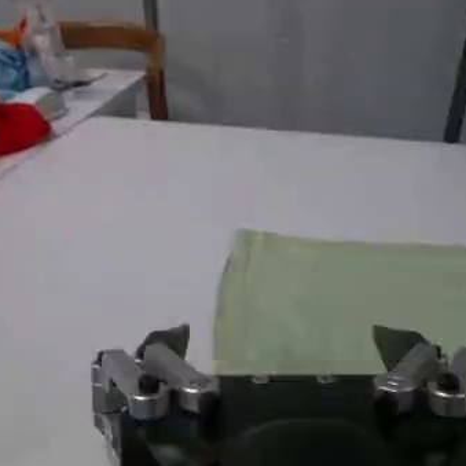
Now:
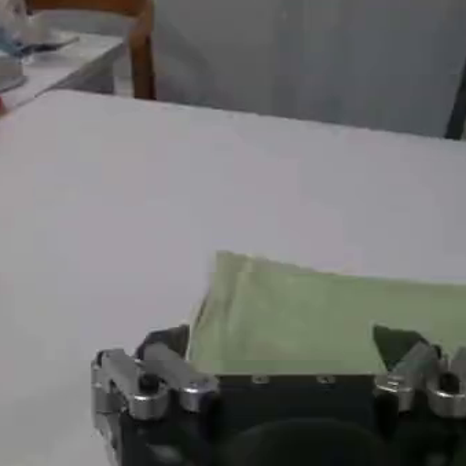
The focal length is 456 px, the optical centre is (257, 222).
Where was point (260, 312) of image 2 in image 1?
[271, 268]
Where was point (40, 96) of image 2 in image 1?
[83, 123]
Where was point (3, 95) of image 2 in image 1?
[53, 123]
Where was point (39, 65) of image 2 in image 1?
[77, 98]
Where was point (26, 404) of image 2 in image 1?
[108, 328]
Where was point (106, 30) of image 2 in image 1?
[125, 65]
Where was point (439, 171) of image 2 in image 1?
[415, 165]
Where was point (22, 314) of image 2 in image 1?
[95, 275]
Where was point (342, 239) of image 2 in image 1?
[334, 218]
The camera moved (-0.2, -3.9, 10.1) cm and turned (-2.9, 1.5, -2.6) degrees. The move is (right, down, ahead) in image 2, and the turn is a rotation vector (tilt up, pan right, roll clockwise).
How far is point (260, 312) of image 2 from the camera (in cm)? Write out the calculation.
In image 1: (271, 268)
Lens distortion: small
Corrected for the turn = (271, 268) rotated by (2.9, -1.5, 2.6) degrees = (257, 245)
Parallax in y = 245 − 312 = -67 px
Pixels from centre = 245 − 222 = 23 px
Depth = (focal length × move down − pixels from centre × move ahead) / parallax = (456 × (-3.9) − 23 × 10.1) / (-67) = (-1778.4 − 232.3) / (-67) = -2010.7 / (-67) = 30.0 cm
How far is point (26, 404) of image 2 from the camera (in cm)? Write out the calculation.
In image 1: (108, 328)
Lens distortion: small
Corrected for the turn = (108, 328) rotated by (2.9, -1.5, 2.6) degrees = (92, 298)
Parallax in y = 298 − 404 = -106 px
Pixels from centre = 298 − 222 = 76 px
Depth = (focal length × move down − pixels from centre × move ahead) / parallax = (456 × (-3.9) − 76 × 10.1) / (-106) = (-1778.4 − 767.6) / (-106) = -2546 / (-106) = 24.0 cm
